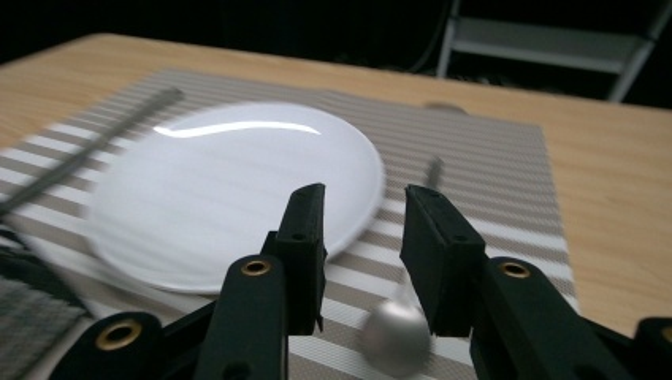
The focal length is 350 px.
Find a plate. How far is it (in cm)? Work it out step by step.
Position in the image: (189, 197)
Edges: (89, 240), (374, 148)
Apparent span = sqrt((374 - 89)^2 + (240 - 148)^2) = 299 px
Physical span ≈ 19.5 cm
Distance = focal length * physical span / apparent span = 350 * 19.5 / 299 = 22.8 cm
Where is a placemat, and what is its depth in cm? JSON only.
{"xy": [490, 151], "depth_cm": 29.8}
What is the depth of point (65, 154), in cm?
29.4
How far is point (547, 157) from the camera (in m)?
0.290
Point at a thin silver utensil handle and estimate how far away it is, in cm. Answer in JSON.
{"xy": [168, 95], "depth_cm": 37.5}
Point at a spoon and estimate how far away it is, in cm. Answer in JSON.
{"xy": [395, 338], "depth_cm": 16.5}
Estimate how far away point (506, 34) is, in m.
1.476
